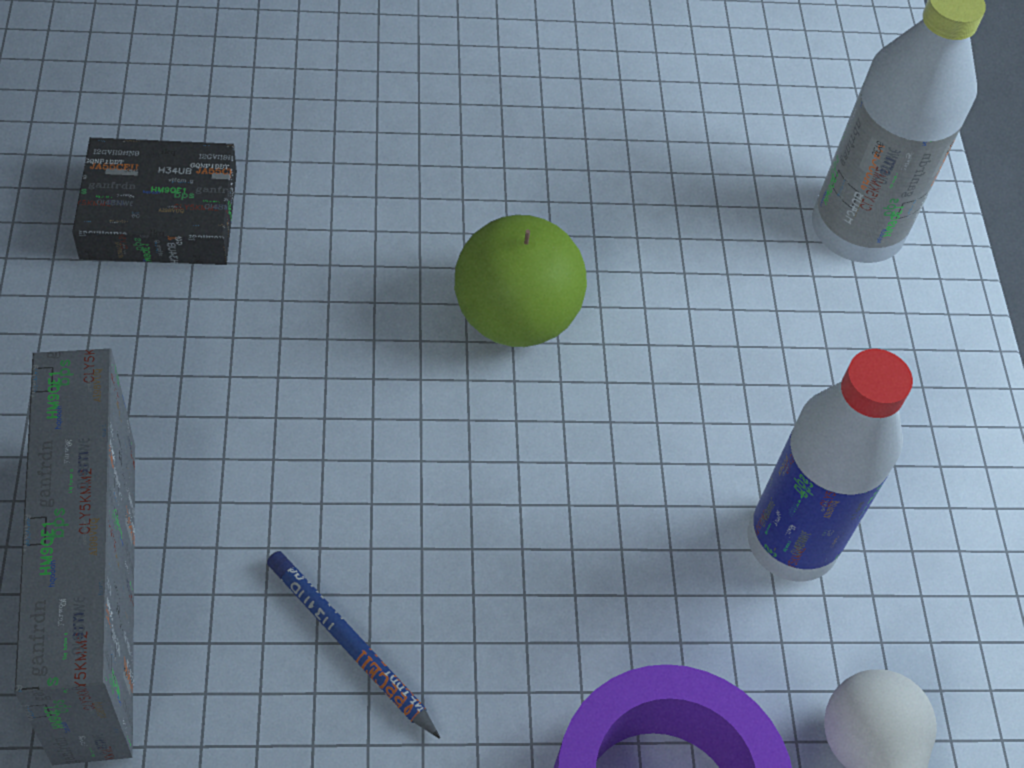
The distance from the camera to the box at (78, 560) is 67.1cm.
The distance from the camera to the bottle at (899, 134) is 83.7cm.
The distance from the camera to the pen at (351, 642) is 75.2cm.
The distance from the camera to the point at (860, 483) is 71.4cm.
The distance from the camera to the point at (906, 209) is 89.0cm.
